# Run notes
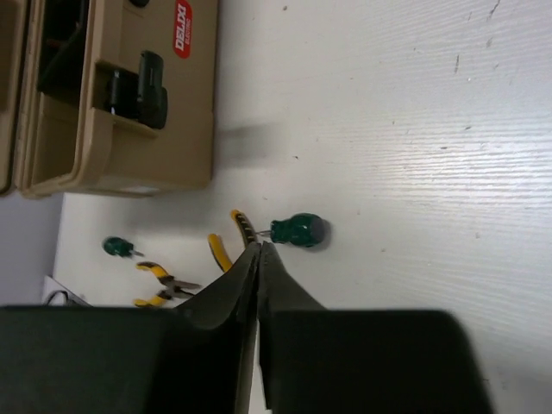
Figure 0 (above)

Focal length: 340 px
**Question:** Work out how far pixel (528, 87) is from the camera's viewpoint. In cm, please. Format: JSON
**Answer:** {"value_cm": 23.8}

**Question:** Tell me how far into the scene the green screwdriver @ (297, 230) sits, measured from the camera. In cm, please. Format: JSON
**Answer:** {"value_cm": 32.3}

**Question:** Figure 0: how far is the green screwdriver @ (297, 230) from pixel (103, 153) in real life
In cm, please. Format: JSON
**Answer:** {"value_cm": 20.0}

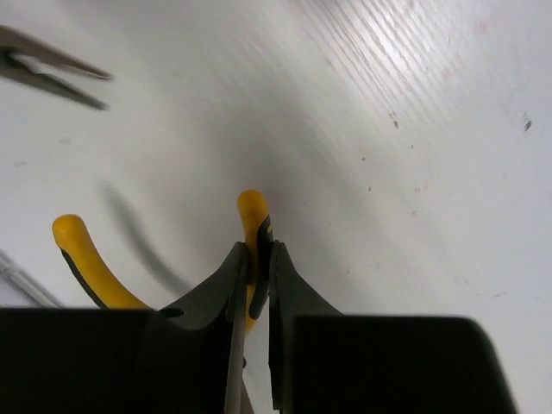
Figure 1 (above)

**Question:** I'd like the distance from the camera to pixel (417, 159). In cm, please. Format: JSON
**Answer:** {"value_cm": 16.9}

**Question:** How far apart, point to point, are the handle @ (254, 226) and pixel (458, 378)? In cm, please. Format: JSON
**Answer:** {"value_cm": 10.6}

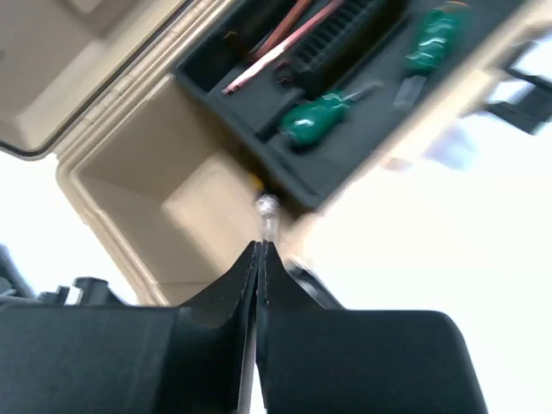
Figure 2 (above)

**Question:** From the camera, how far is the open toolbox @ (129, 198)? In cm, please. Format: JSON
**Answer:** {"value_cm": 39.3}

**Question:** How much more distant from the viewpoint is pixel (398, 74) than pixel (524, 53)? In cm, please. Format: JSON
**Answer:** {"value_cm": 4.7}

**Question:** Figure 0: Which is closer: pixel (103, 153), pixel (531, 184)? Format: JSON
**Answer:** {"value": "pixel (531, 184)"}

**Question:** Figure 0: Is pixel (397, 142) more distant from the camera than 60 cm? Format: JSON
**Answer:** {"value": false}

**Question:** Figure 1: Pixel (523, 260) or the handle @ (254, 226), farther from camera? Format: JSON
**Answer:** {"value": "pixel (523, 260)"}

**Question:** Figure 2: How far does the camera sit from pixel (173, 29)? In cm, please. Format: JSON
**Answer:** {"value_cm": 31.6}

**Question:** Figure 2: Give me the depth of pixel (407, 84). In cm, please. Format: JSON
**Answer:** {"value_cm": 29.9}

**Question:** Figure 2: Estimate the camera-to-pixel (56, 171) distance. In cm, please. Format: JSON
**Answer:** {"value_cm": 32.7}

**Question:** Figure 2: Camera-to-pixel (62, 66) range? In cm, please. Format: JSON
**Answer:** {"value_cm": 30.9}

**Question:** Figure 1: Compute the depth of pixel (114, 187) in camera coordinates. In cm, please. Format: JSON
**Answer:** {"value_cm": 19.4}

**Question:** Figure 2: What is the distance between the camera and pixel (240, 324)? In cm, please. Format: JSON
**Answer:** {"value_cm": 4.0}

